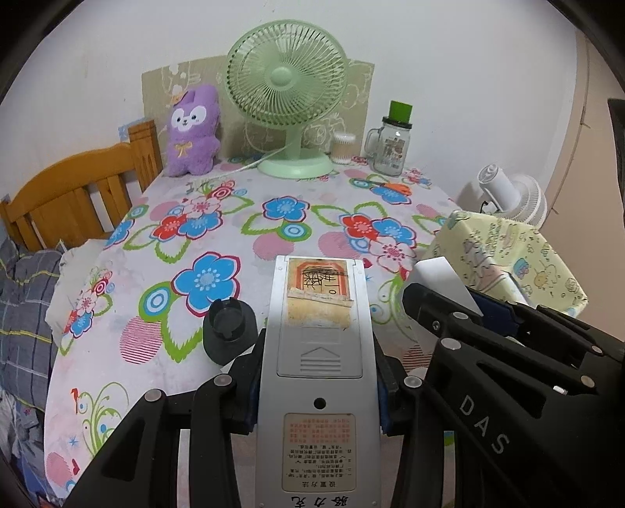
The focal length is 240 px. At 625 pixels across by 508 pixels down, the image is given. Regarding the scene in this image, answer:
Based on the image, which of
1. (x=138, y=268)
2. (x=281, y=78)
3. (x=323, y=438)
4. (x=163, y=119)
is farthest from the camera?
(x=163, y=119)

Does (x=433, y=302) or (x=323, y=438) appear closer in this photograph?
(x=323, y=438)

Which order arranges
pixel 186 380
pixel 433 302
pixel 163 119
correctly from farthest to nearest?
1. pixel 163 119
2. pixel 186 380
3. pixel 433 302

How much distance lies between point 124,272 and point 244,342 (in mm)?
214

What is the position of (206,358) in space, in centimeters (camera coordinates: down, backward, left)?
(7.8, -19.4, 9.9)

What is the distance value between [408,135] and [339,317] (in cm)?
54.0

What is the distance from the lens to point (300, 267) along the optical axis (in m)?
0.11

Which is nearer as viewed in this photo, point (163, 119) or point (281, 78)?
point (281, 78)

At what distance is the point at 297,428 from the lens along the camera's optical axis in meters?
0.07

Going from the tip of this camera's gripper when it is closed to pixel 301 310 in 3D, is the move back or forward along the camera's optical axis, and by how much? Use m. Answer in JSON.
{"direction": "back", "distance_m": 0.032}

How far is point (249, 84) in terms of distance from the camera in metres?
0.30

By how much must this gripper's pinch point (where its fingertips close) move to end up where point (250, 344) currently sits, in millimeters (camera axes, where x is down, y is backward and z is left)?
(31, -79, 59)

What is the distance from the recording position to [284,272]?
10.9cm

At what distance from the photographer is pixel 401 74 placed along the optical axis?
45.1cm

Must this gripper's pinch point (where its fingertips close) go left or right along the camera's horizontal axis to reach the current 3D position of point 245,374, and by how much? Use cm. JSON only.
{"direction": "left", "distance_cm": 2.5}

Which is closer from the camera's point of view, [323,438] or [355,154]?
[323,438]

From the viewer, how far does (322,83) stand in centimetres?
30.5

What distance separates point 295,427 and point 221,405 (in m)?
0.03

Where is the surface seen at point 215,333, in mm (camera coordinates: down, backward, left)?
(57, -206, 94)

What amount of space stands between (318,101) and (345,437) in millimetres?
438

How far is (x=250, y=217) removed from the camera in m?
0.35

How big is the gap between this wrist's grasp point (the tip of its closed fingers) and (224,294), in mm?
154

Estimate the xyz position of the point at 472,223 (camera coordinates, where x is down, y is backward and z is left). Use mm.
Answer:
(-57, -231, -182)

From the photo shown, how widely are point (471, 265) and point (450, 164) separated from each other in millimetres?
682

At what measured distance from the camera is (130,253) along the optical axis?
11.06 inches

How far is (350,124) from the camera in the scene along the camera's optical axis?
554 millimetres

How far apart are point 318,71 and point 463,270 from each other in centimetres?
35.9
